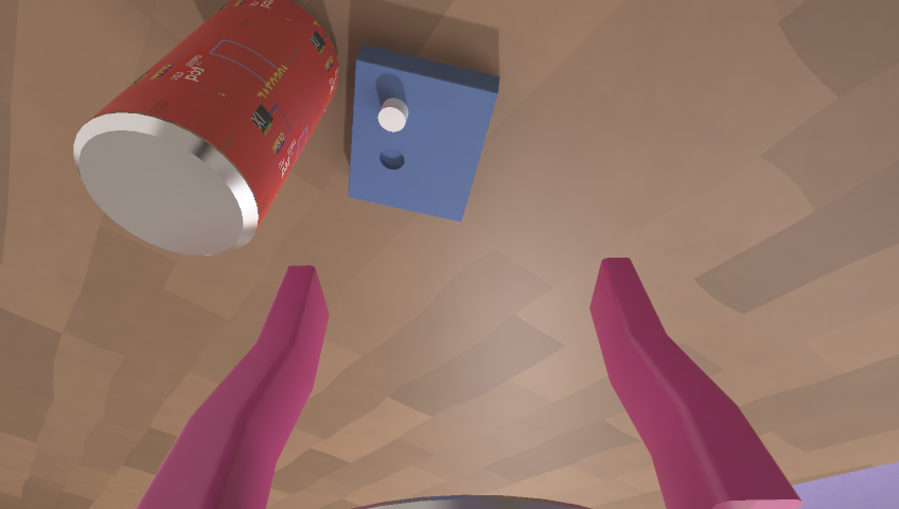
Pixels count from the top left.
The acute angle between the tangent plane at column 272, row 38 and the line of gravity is 0°.
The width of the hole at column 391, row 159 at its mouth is 1.5cm.
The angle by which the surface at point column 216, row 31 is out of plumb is 0°.
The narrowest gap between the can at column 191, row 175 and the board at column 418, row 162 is 1.1cm.
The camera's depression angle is 44°.
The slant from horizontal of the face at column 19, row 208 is 0°.
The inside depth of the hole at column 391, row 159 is 0.4cm.
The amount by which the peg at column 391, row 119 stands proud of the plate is 0.9cm.
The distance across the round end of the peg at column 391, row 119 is 1.4cm.
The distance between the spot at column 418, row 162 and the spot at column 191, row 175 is 13.6cm.
